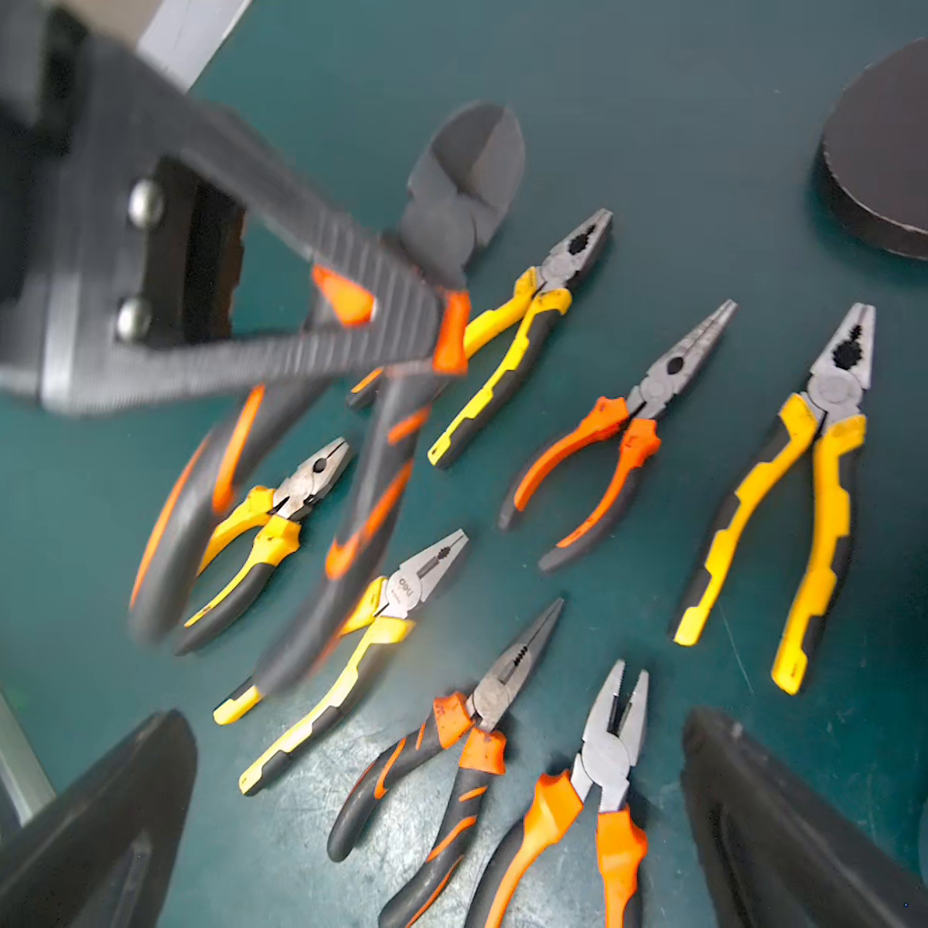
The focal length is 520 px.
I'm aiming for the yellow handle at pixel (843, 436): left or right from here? right
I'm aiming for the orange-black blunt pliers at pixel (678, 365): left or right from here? right
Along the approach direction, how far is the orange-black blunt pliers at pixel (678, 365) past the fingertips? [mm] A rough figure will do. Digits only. 211
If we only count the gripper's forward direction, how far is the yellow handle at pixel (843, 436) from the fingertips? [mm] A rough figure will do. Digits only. 157
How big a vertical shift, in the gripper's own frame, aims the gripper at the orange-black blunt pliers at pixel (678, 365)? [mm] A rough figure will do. up by 2
